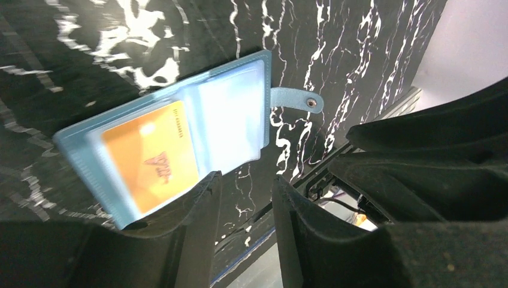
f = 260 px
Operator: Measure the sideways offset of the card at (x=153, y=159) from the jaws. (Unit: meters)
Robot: Left 0.066 metres
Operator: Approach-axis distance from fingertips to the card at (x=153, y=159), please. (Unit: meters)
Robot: About 0.029 metres
